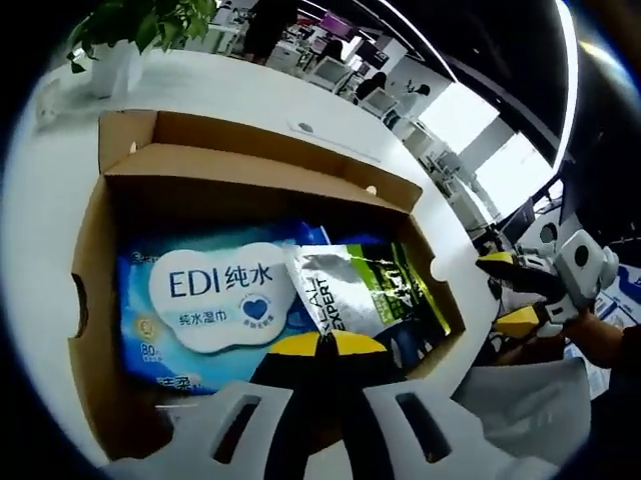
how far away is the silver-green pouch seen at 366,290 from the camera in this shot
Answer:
Around 0.161 m.
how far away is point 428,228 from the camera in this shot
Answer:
Around 0.500 m.
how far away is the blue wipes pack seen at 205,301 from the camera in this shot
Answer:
Around 0.118 m.
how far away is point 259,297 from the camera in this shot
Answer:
Around 0.136 m.
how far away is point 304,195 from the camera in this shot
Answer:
Around 0.156 m.
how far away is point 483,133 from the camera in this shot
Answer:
Around 3.563 m.
